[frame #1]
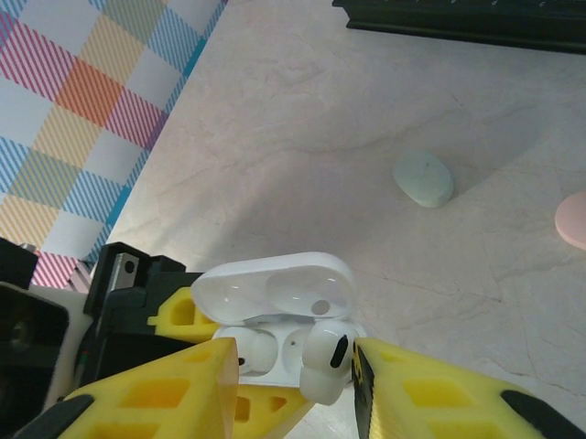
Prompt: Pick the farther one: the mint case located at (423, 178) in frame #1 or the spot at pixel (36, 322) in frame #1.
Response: The mint case located at (423, 178) in frame #1.

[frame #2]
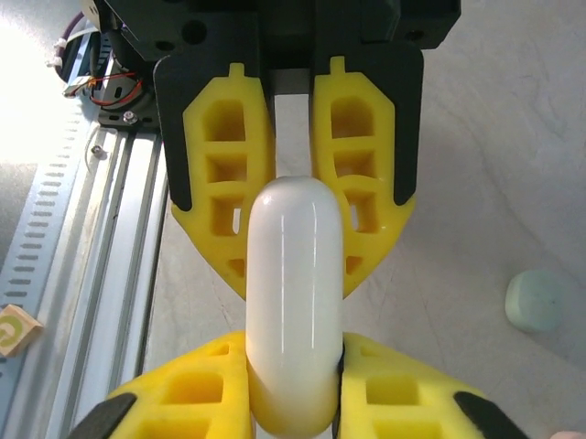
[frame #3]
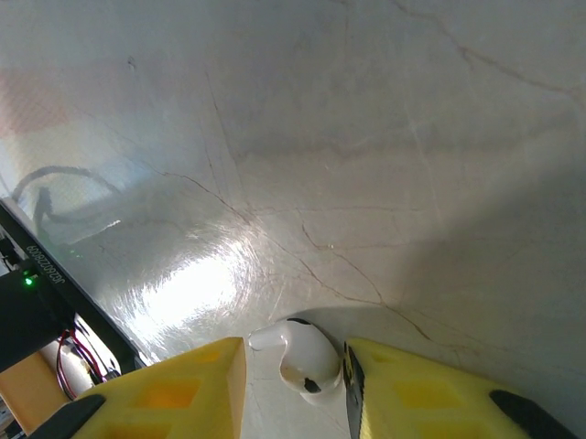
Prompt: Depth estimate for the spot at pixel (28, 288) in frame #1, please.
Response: 0.122m.

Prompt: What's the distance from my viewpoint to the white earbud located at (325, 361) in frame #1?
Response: 0.100m.

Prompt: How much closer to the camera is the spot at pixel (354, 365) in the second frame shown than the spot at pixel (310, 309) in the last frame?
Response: 0.022m.

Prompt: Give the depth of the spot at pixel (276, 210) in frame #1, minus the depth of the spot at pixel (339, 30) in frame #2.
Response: 0.373m.

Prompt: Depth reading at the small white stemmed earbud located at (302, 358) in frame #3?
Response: 0.087m.

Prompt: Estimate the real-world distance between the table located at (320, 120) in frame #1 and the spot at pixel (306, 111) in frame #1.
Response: 0.032m.

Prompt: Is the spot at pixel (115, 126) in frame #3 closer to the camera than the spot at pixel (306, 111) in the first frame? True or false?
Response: True.

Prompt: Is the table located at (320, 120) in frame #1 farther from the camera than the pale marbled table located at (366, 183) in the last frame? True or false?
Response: True.

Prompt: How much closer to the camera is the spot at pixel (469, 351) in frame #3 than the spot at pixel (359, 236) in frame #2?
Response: 0.026m.

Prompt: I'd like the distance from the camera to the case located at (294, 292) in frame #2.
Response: 0.071m.

